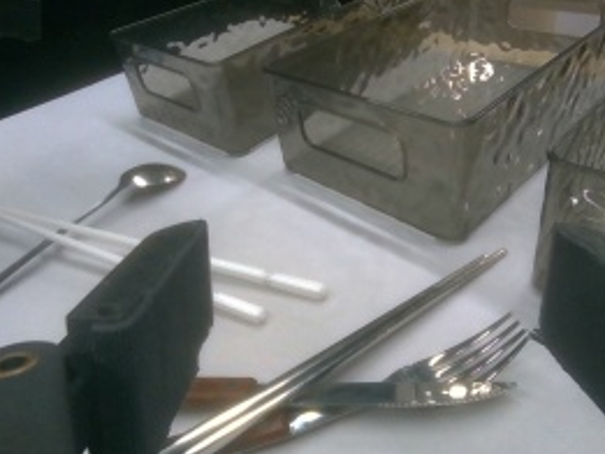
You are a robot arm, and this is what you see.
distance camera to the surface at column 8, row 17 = 29.6cm
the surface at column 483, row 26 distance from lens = 46.2cm
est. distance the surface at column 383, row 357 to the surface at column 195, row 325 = 15.3cm
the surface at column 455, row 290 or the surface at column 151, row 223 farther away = the surface at column 151, row 223
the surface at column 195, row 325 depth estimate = 9.3cm
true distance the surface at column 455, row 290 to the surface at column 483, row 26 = 31.8cm
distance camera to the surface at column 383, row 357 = 22.9cm
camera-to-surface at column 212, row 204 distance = 34.8cm
